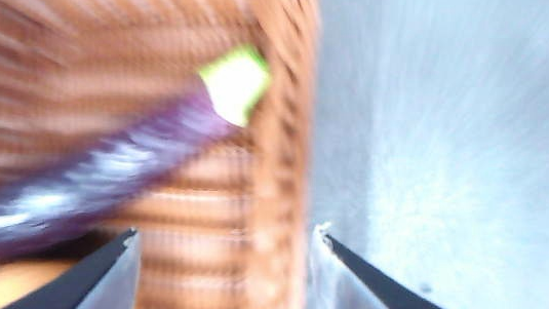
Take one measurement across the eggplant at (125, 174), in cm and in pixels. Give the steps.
Actual size ≈ 3.1 cm
Opposite edges: (103, 137), (137, 194)
Size in pixels = sqrt((137 - 103)^2 + (194 - 137)^2) = 66 px
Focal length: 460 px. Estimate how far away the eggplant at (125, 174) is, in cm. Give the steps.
Depth = focal length * actual size / size in pixels = 460 * 3.1 / 66 = 21.6 cm
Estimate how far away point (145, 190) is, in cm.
22.1
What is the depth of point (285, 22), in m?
0.173
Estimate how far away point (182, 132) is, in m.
0.206
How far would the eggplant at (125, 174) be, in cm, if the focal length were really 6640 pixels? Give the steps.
Depth = focal length * actual size / size in pixels = 6640 * 3.1 / 66 = 311.9 cm
